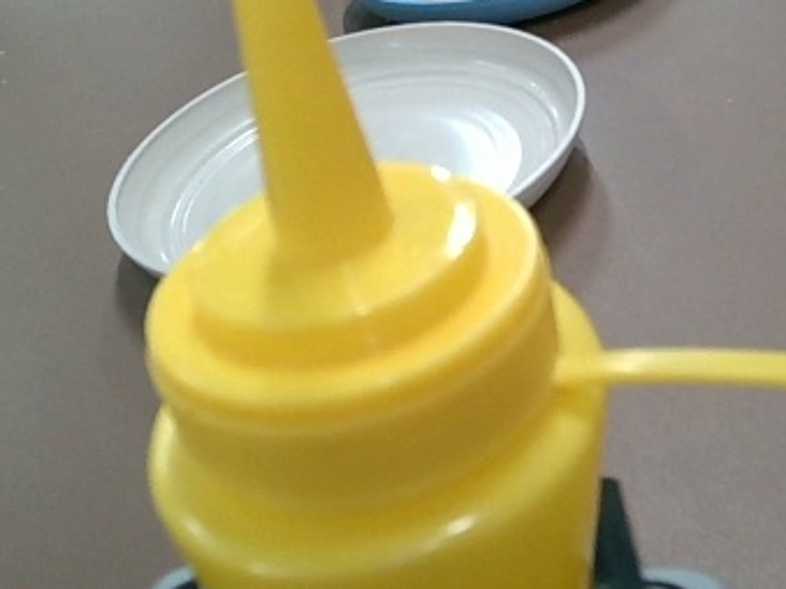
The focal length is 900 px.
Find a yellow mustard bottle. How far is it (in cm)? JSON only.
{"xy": [376, 462], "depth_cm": 7.7}
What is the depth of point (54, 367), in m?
0.32
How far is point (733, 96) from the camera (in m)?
0.39
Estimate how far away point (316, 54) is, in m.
0.08
